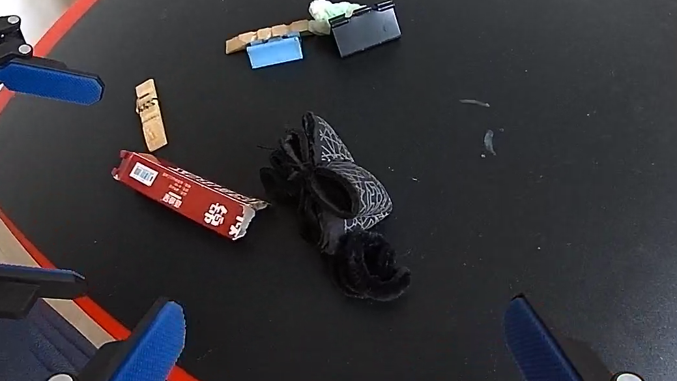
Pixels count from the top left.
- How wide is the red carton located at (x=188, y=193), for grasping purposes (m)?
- 0.020 metres
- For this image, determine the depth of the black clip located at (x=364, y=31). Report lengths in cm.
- 21.8 centimetres
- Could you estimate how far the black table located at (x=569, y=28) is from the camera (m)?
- 0.222 metres
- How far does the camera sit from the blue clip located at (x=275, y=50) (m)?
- 0.225 metres
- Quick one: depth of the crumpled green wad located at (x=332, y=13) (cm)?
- 22.1 centimetres
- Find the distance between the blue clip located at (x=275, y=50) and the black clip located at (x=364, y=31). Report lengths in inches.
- 2.1 inches
